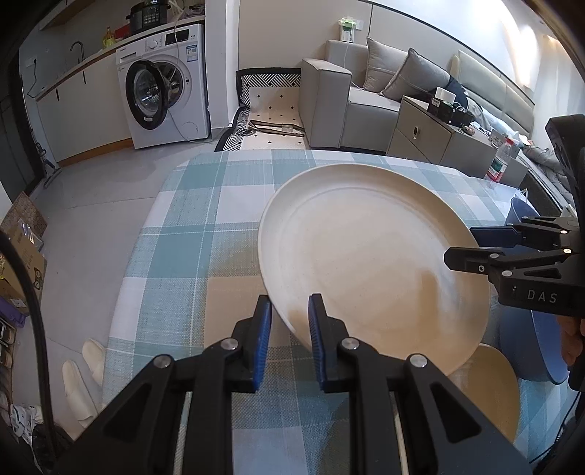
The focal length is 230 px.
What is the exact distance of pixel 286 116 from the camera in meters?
1.671

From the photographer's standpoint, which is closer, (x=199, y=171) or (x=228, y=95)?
(x=199, y=171)

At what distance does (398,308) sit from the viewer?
14.3 centimetres

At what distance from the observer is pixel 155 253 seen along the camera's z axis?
22.7cm

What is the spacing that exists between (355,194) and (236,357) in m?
0.172

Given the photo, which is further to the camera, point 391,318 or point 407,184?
point 407,184

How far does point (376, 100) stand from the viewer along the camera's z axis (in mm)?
1135

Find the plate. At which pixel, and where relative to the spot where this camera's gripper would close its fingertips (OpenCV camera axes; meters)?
(373, 255), offset (0.065, -0.024, 0.037)

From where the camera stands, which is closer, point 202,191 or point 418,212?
point 418,212

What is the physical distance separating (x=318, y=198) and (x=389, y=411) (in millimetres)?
170

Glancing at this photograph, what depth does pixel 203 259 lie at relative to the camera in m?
0.229

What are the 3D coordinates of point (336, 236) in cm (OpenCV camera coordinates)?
(3.6, -0.5, 17.5)

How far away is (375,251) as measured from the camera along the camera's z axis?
0.558ft

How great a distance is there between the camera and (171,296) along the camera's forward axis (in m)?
0.197

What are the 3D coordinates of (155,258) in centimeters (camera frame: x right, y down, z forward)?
(-15.6, 1.8, 22.3)

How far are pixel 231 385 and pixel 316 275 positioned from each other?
103mm

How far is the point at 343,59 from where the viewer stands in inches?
49.22

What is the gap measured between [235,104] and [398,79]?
1.219 metres
